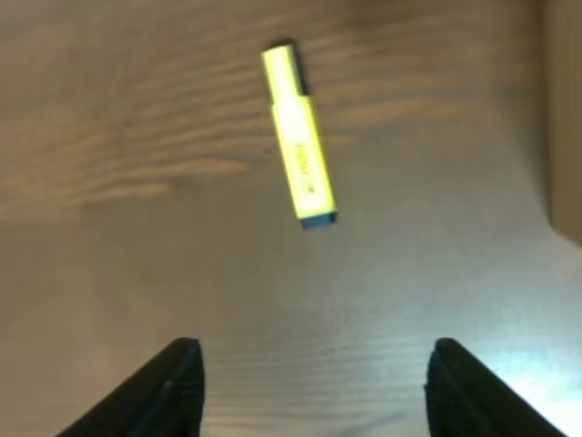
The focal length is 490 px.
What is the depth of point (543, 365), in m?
0.298
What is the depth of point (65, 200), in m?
0.373
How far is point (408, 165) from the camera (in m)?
0.310
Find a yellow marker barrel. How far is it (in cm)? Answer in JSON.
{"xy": [298, 136], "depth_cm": 31.0}
